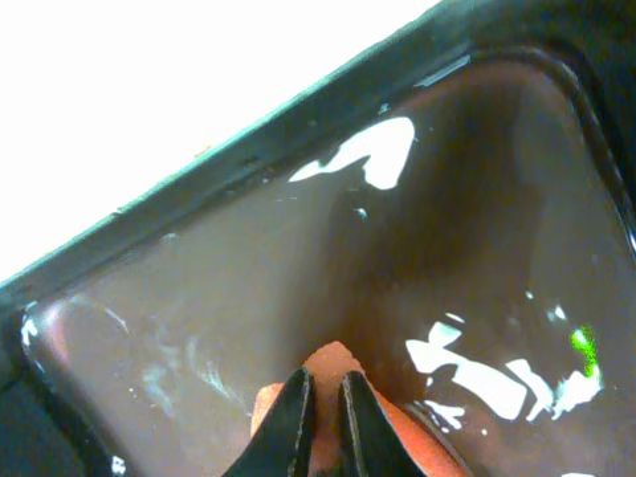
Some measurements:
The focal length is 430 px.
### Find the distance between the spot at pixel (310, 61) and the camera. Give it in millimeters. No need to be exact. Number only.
102

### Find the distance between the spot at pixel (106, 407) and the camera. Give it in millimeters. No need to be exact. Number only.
148

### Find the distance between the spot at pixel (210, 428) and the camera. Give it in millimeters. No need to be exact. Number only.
140

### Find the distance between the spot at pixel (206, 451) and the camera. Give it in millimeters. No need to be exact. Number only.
143

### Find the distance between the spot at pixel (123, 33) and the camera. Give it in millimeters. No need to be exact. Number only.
111

